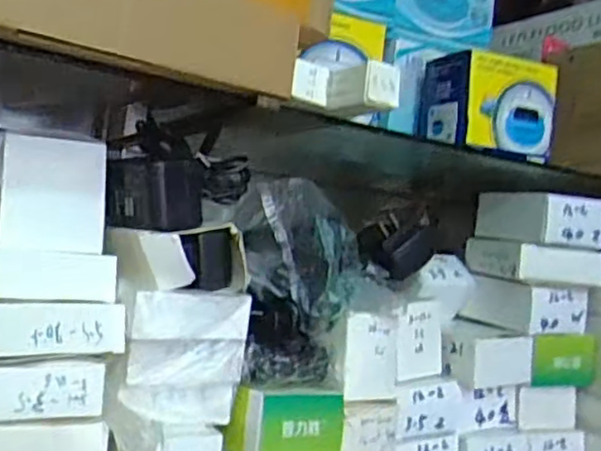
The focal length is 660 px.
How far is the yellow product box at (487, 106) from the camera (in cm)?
64.1
